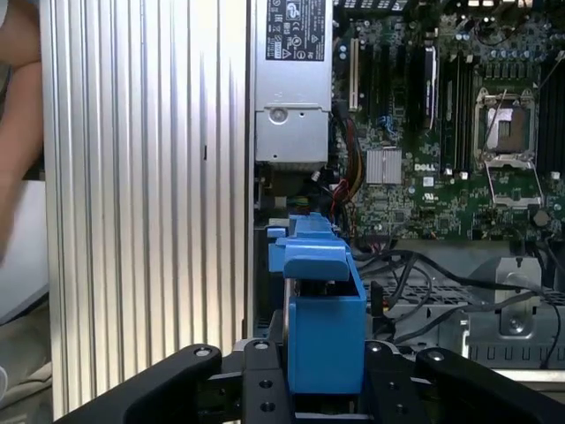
Input: How far into the scene is pixel (512, 260), counting from the camera? Answer in cm. Don't use digits.
Output: Thirty-seven centimetres.
Input: What distance separates pixel (308, 375) from the camera? Answer in cm. Don't use digits.
Output: Eleven centimetres.
Input: Depth reading at the bright blue caddy at (326, 309)? Answer in cm. Don't use digits.
Output: Eleven centimetres.
Input: Which is farther out, pixel (41, 162) or pixel (541, 343)?
Output: Pixel (41, 162).
